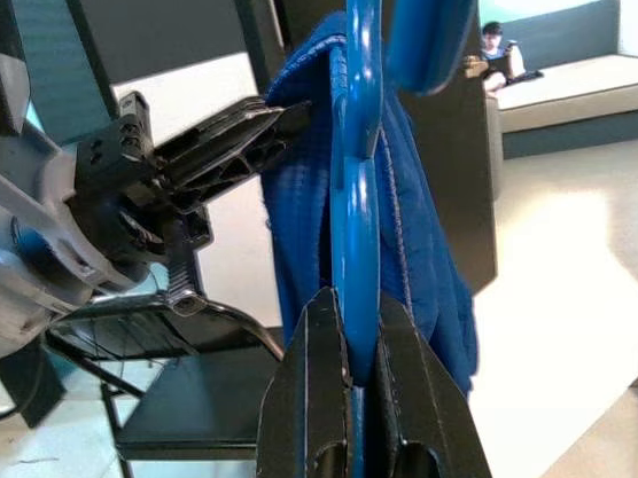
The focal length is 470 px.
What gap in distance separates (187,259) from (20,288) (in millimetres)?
68

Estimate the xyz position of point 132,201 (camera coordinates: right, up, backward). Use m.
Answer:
(-0.078, 0.016, -0.191)

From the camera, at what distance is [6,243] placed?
0.183 meters

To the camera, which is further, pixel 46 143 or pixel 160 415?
pixel 160 415

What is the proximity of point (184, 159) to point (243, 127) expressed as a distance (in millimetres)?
29

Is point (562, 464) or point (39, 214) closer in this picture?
point (39, 214)

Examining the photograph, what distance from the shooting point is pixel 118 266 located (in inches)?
7.95

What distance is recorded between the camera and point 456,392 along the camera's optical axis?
0.072m

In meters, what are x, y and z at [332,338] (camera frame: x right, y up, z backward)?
(0.002, -0.017, -0.079)

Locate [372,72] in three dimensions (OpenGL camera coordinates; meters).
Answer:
(0.009, 0.028, -0.078)

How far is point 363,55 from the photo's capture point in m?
0.079

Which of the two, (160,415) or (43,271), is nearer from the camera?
(43,271)

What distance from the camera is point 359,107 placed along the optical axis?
7.9 cm

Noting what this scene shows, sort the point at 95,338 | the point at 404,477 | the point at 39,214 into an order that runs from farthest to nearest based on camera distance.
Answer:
the point at 95,338
the point at 39,214
the point at 404,477

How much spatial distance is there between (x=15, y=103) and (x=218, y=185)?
0.077 metres

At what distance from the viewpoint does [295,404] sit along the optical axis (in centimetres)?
6.8

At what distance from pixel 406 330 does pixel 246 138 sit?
0.404 ft

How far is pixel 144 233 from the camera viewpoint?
0.645 feet

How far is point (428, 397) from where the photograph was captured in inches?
2.76

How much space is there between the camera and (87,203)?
0.184 metres

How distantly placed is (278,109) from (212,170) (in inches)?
1.44

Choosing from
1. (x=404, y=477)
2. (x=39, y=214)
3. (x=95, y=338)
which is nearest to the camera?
(x=404, y=477)

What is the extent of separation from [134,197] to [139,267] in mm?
36
